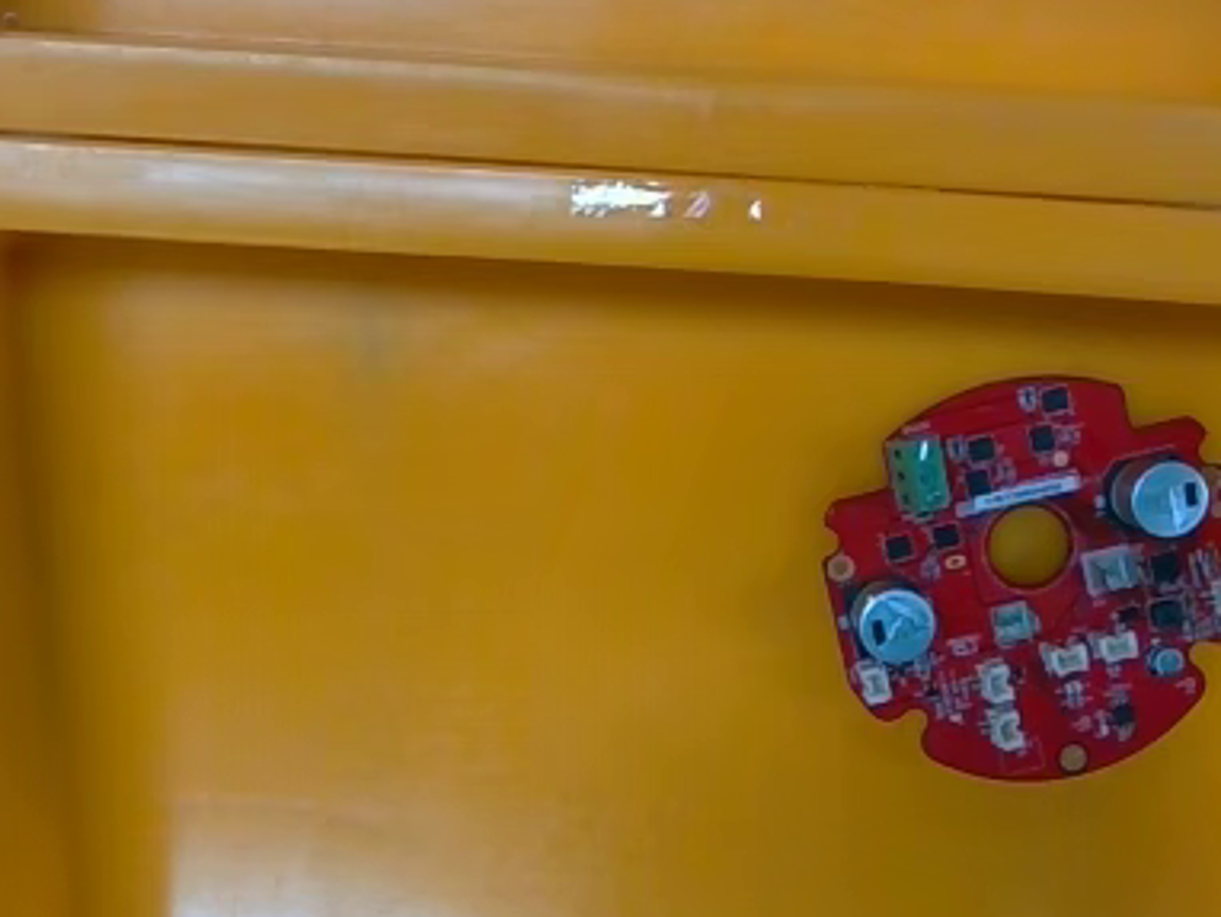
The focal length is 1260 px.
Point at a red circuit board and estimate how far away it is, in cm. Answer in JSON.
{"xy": [1107, 656], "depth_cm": 28.1}
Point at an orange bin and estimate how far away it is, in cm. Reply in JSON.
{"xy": [413, 244], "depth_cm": 20.8}
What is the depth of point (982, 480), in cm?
27.8
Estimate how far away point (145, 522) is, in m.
0.29
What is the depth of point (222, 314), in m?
0.27
